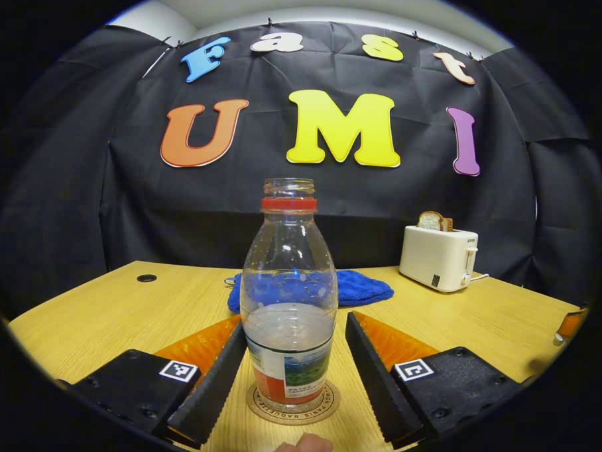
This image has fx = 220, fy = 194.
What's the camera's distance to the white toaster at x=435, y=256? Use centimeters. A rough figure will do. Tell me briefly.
The depth of the white toaster at x=435, y=256 is 41 cm.

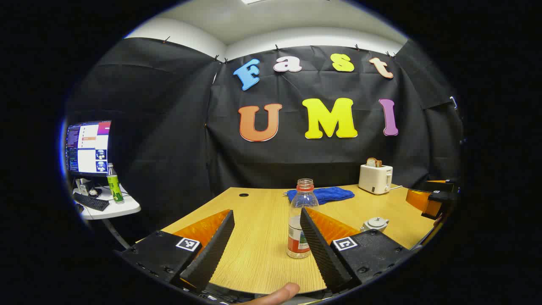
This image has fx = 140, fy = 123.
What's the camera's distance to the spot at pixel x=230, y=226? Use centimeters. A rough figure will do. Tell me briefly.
The depth of the spot at pixel x=230, y=226 is 12 cm.

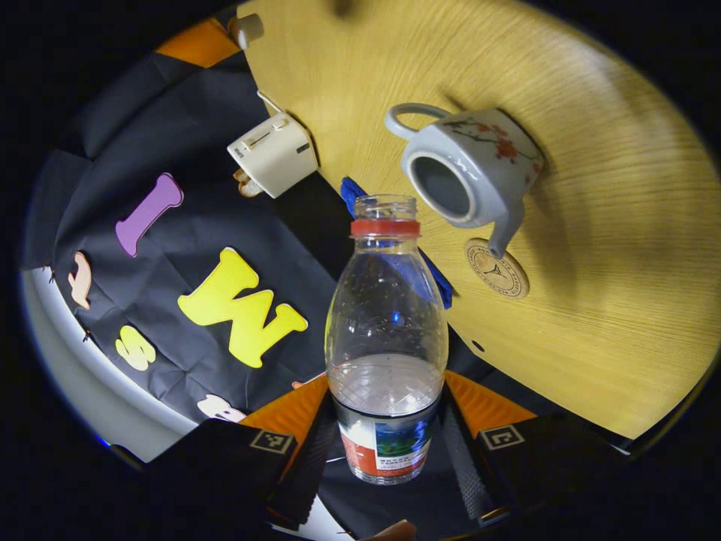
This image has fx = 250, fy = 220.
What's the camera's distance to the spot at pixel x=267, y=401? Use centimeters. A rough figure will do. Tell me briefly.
The depth of the spot at pixel x=267, y=401 is 75 cm.

